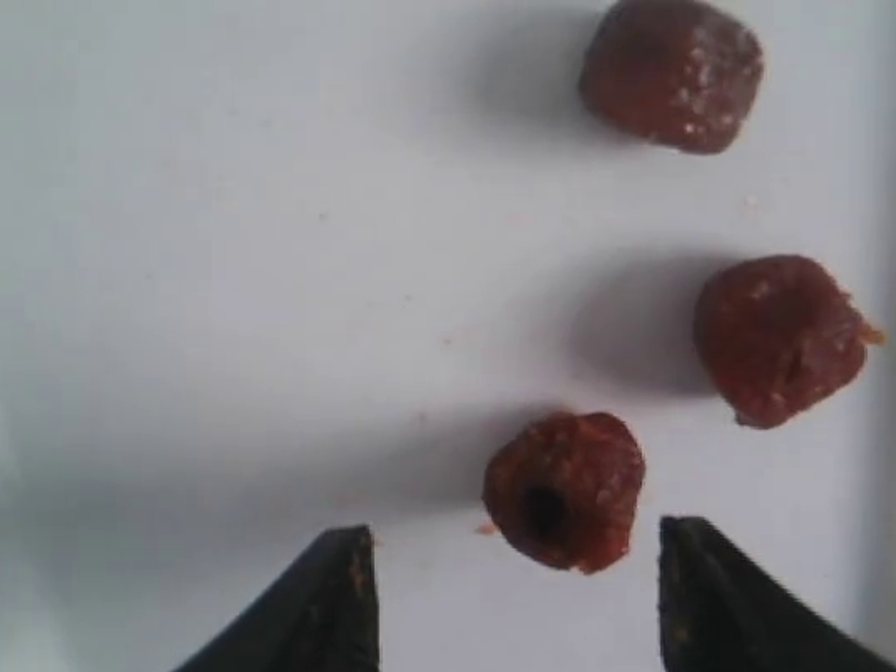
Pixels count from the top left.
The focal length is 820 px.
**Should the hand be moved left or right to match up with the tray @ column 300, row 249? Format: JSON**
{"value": "left"}

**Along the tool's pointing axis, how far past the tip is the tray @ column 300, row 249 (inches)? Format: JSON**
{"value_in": 1.4}

